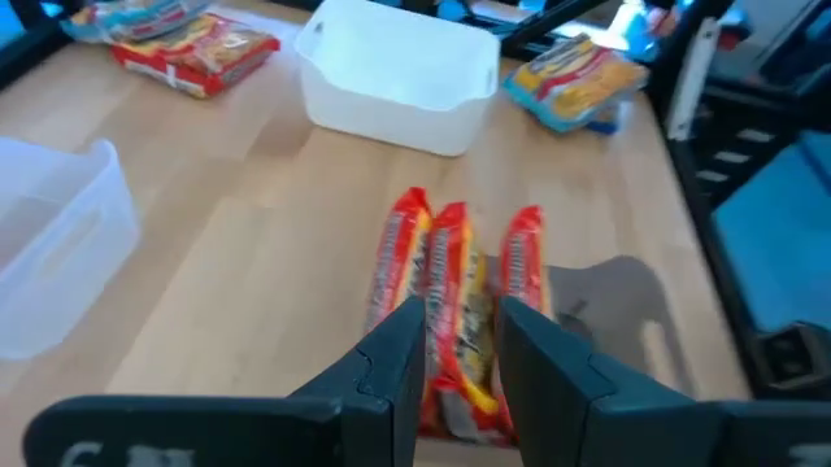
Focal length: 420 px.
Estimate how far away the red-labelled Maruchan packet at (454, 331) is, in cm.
23.6
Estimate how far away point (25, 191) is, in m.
0.338
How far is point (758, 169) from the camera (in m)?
0.671
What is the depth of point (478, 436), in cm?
21.6
